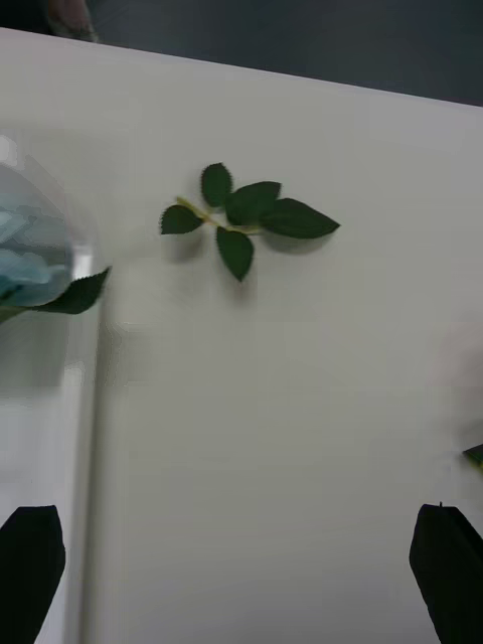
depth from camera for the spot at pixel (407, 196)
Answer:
Its depth is about 0.375 m.
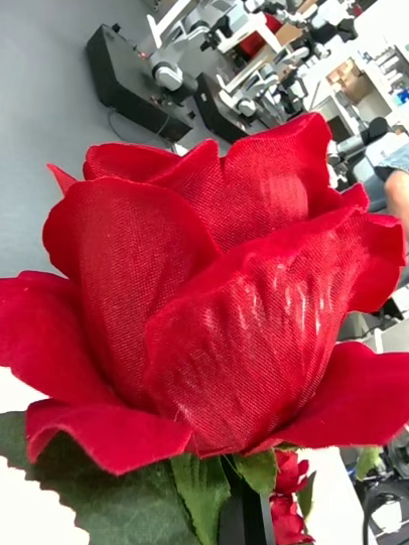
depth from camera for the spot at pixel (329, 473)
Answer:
Its depth is about 0.696 m.
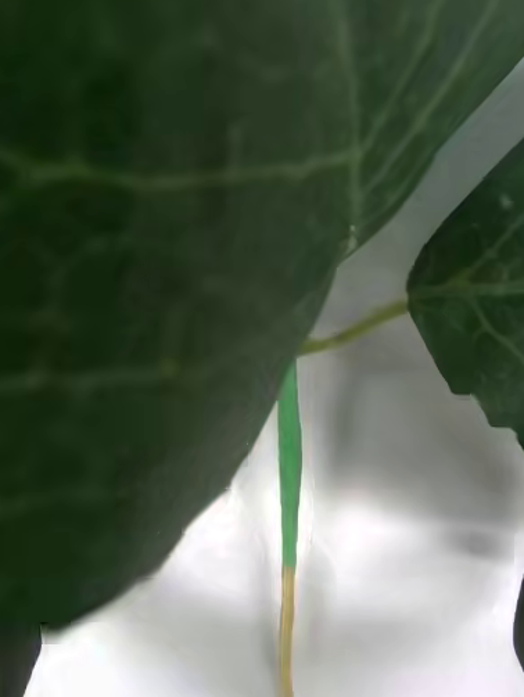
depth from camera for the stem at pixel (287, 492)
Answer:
Its depth is about 0.116 m.
